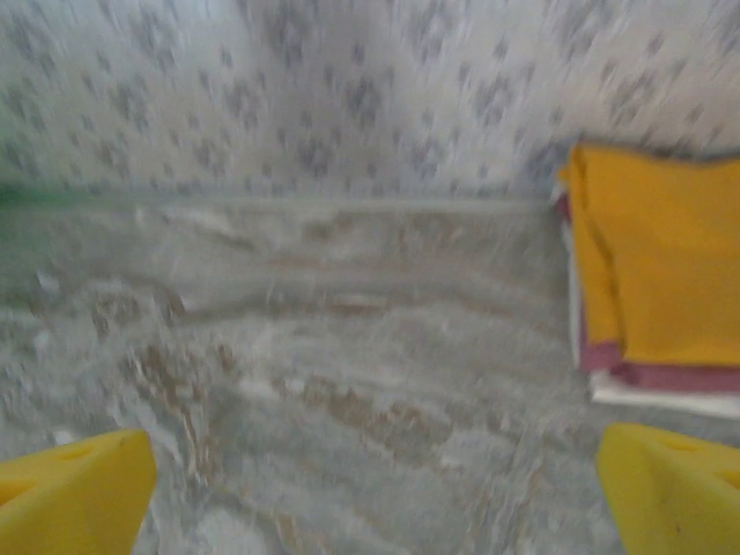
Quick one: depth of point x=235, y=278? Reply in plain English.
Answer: The estimated depth of point x=235, y=278 from the camera is 43.5 cm.
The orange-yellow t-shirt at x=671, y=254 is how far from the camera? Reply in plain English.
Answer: Seen from the camera, the orange-yellow t-shirt at x=671, y=254 lies at a depth of 34.2 cm.
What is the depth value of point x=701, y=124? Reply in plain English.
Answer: From the lens, point x=701, y=124 is about 39.5 cm away.
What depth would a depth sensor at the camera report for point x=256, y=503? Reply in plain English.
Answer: The camera sees point x=256, y=503 at a depth of 32.1 cm.
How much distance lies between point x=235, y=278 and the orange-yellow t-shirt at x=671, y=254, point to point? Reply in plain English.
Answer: The segment joining point x=235, y=278 and the orange-yellow t-shirt at x=671, y=254 has a length of 37.2 cm.
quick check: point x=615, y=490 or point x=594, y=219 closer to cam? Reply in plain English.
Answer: Checking point x=615, y=490 against point x=594, y=219, the one with less depth is point x=615, y=490.
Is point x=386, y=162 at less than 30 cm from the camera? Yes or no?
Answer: no
